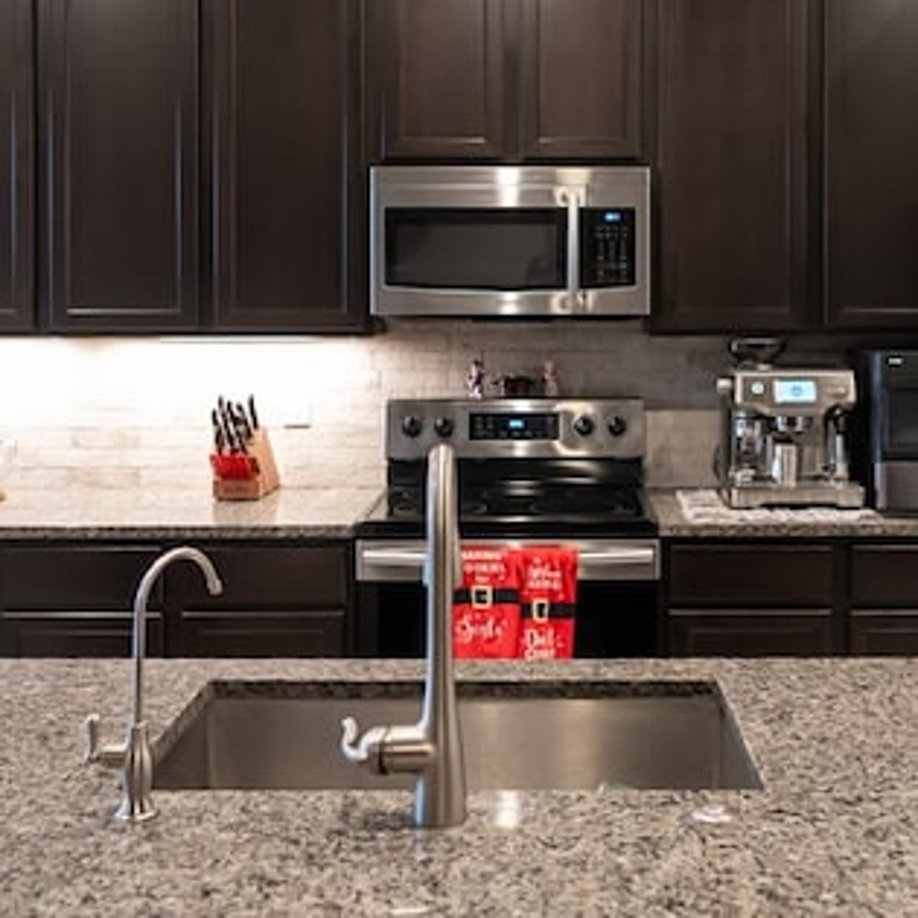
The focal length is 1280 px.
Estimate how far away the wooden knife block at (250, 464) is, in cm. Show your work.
Endpoints: (259, 428), (259, 501)
Actual size ≈ 20.0 cm
Size in pixels = 501 − 428 = 73 px
Distance = focal length × actual size / size in pixels = 1280 × 20.0 / 73 = 350.7 cm
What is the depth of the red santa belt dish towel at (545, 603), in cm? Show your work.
Endpoints: (548, 545), (548, 660)
Actual size ≈ 27.1 cm
Size in pixels = 660 − 545 = 115 px
Distance = focal length × actual size / size in pixels = 1280 × 27.1 / 115 = 301.6 cm
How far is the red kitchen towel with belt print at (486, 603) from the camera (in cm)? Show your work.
Endpoints: (487, 546), (486, 660)
Actual size ≈ 26.8 cm
Size in pixels = √((487 − 486)² + (660 − 546)²) = 114 px
Distance = focal length × actual size / size in pixels = 1280 × 26.8 / 114 = 300.9 cm
